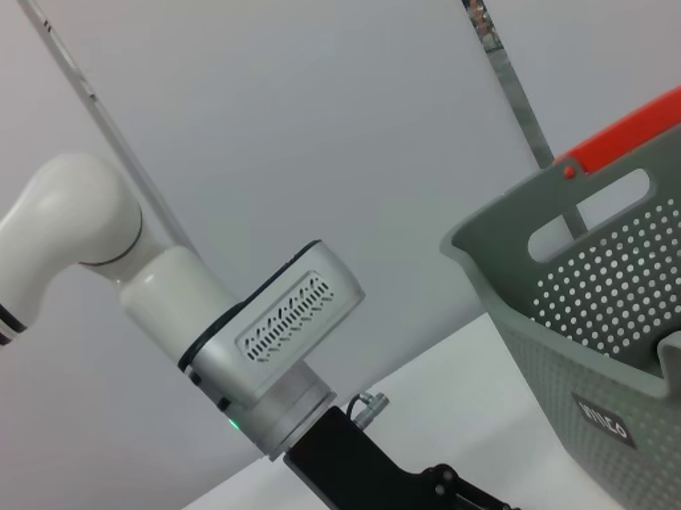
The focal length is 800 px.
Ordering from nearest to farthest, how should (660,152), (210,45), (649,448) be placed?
1. (649,448)
2. (660,152)
3. (210,45)

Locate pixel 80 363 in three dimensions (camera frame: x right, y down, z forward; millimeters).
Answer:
(-275, 115, 854)

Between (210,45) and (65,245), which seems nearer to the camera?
(65,245)

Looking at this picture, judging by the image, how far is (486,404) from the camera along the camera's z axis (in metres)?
0.73

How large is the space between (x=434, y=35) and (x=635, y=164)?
30.0 cm

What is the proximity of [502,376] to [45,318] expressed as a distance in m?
0.47

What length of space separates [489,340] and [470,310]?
0.09 metres

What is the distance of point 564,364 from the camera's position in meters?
0.47

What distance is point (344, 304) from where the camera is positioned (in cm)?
49.0

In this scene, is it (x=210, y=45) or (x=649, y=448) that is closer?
(x=649, y=448)

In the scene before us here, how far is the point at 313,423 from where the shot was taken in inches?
19.21

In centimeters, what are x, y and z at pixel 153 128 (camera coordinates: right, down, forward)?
(-18.8, -12.7, 81.1)

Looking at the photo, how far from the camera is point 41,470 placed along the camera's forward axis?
2.870ft

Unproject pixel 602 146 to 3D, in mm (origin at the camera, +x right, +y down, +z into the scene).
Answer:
(200, -83, 619)

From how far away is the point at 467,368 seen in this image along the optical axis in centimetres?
81.1

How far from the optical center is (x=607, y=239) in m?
0.63

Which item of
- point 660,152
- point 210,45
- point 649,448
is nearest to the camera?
point 649,448

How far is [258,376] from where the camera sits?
47.6 centimetres

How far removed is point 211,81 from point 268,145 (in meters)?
0.09

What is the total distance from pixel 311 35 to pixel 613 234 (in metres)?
0.37

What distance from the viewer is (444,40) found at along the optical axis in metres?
0.85

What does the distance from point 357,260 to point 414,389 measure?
155 millimetres

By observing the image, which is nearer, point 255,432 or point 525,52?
point 255,432
